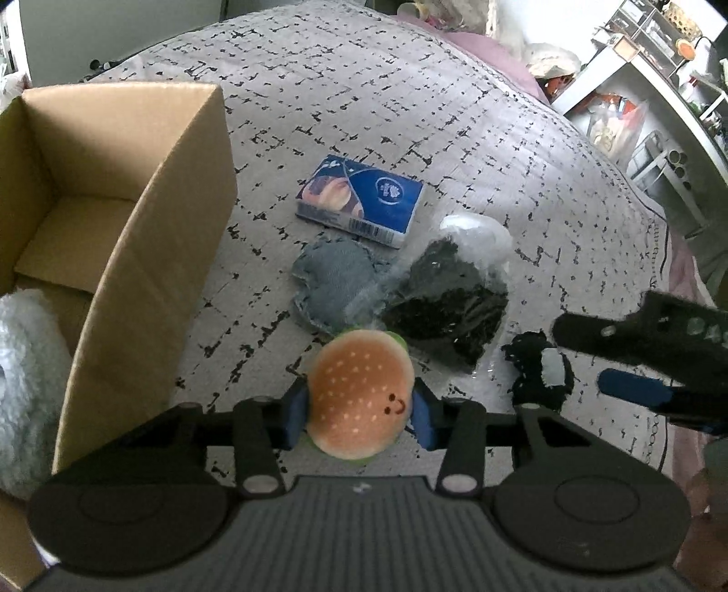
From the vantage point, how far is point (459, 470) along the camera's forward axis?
0.064m

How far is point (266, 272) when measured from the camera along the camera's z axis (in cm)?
19.0

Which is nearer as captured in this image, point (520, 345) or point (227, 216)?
point (227, 216)

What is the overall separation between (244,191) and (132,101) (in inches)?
4.20

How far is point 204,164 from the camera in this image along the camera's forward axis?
12.2 centimetres

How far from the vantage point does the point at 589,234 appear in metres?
0.294

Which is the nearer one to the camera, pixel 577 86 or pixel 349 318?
pixel 349 318

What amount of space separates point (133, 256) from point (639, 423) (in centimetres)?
37.6

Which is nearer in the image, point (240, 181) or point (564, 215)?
point (240, 181)

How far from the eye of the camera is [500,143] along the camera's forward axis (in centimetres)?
32.8

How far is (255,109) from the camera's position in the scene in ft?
0.813

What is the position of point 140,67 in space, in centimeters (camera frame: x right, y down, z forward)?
(-23.2, -25.0, 23.5)

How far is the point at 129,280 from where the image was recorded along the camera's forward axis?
0.085 m

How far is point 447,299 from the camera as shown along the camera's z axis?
0.176m

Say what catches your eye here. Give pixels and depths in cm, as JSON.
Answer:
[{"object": "bed", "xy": [410, 91], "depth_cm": 33.0}, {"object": "blue packet", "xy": [364, 205], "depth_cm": 19.7}, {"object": "cardboard box", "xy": [150, 255], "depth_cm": 9.6}, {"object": "grey cloth pouch", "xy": [332, 283], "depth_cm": 17.9}, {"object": "burger plush", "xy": [362, 401], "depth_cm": 12.2}]

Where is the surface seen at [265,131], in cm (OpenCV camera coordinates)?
(-7.6, -13.8, 24.0)

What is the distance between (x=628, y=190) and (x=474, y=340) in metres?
0.507

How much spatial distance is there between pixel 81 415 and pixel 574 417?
0.266 m
